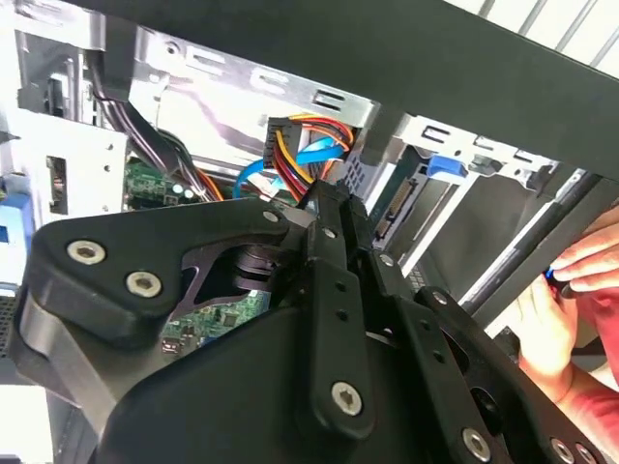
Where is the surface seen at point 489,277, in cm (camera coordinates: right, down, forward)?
(10.4, 2.8, 21.9)

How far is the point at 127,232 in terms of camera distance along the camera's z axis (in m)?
0.082

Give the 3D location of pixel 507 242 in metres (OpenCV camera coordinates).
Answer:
(0.116, 0.008, 0.221)

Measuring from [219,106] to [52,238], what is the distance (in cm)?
25.9

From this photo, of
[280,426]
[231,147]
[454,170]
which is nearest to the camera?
[280,426]

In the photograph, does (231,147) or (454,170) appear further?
(231,147)

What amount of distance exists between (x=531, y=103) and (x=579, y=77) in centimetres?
1.8

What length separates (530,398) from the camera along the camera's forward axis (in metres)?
0.092

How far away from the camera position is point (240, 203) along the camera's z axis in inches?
4.45

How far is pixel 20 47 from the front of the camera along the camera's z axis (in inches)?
4.94

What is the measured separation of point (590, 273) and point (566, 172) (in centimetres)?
31.7

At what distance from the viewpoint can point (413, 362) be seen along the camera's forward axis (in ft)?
0.279

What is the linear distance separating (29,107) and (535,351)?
2.062ft

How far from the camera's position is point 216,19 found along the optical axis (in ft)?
0.375

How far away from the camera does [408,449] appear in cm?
7.0

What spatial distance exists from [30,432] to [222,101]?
29.5 cm

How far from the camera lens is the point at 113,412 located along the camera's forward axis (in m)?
0.057

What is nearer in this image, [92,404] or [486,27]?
[92,404]

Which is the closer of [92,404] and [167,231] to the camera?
[92,404]

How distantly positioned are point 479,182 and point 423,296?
0.562 ft

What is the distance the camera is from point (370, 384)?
71mm

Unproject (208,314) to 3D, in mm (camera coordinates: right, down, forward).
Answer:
(-116, 99, 445)

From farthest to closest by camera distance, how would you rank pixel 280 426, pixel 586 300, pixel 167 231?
pixel 586 300
pixel 167 231
pixel 280 426
